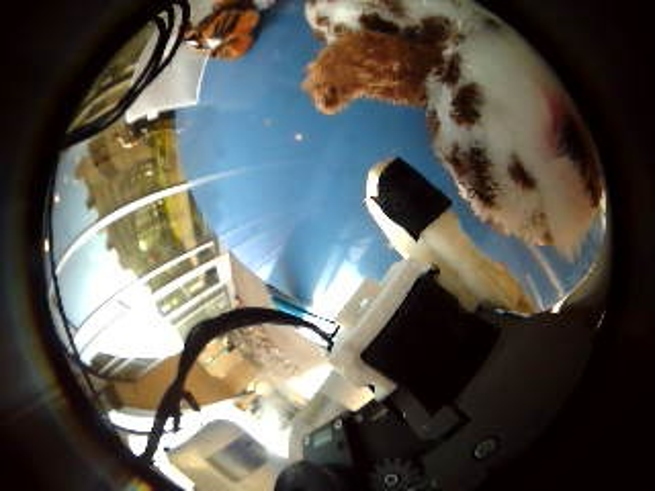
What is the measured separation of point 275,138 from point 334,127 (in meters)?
0.067

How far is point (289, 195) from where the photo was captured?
15.2 cm

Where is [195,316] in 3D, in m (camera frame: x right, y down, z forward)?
(-3.099, 1.786, 2.783)

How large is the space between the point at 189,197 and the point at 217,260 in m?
1.319

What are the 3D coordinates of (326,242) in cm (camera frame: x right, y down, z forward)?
(0.2, 0.1, 15.2)

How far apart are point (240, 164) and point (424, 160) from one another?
207 mm

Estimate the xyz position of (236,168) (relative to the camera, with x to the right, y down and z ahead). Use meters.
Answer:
(-0.124, -0.103, 0.188)

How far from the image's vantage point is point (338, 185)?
0.118 meters

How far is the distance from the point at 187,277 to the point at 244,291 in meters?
1.182

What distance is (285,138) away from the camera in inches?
4.91

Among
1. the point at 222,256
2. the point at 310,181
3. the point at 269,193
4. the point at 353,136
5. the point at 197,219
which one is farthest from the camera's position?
the point at 222,256

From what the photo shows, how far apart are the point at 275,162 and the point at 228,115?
0.427ft

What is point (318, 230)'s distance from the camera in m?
0.152

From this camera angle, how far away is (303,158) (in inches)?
4.88

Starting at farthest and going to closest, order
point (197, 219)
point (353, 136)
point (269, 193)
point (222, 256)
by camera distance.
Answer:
point (222, 256), point (197, 219), point (269, 193), point (353, 136)

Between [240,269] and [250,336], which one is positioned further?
[250,336]

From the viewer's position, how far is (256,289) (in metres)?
2.384

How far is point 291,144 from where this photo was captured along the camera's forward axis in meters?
0.124

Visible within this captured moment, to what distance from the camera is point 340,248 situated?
146 mm

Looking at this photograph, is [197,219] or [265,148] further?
[197,219]

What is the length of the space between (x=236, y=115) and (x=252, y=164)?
0.078m

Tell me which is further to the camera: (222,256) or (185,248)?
(222,256)

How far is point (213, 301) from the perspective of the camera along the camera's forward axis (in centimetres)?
305.5
